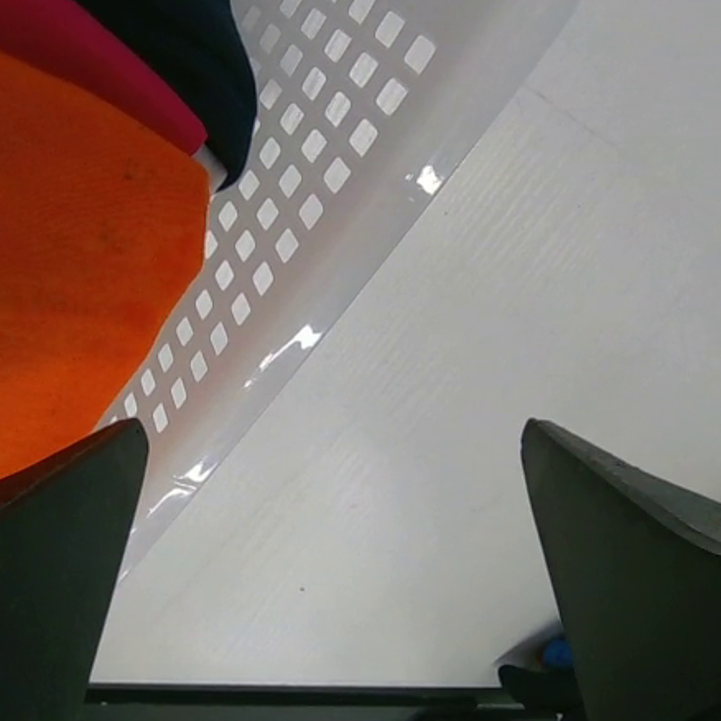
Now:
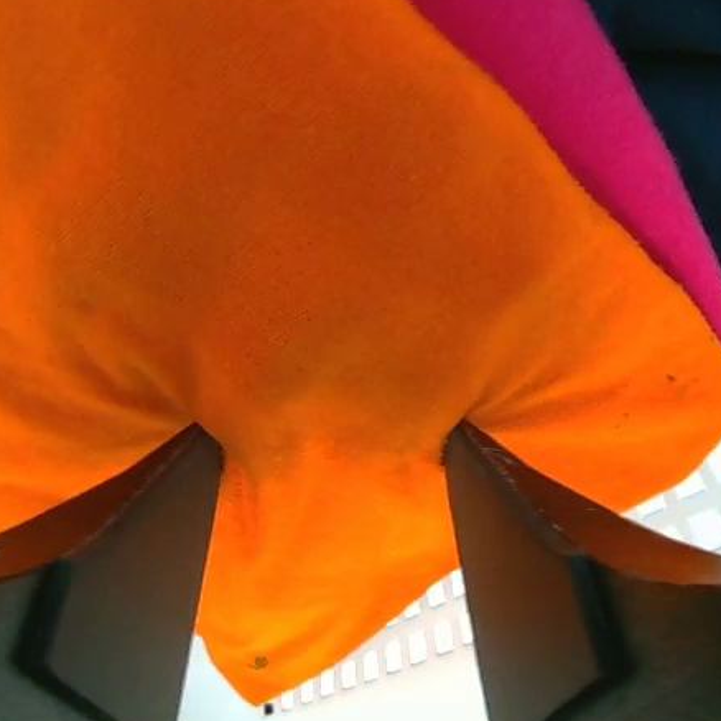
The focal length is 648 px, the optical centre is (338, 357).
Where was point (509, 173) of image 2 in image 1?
out of view
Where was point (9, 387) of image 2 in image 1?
out of view
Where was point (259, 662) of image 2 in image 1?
out of view
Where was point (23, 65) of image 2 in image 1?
out of view
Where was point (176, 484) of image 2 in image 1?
on the gripper
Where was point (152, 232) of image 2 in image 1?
out of view
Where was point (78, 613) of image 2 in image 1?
on the gripper
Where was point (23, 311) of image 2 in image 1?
out of view
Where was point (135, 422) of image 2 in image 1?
out of view
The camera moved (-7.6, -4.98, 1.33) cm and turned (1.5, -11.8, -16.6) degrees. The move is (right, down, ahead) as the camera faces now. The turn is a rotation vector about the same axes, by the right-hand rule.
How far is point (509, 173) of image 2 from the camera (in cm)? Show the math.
Same point in image 1: out of view, so can't triangulate
Estimated depth ≈ 10.0 cm
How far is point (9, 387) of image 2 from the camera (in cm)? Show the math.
Same point in image 1: out of view, so can't triangulate
Estimated depth ≈ 13.0 cm
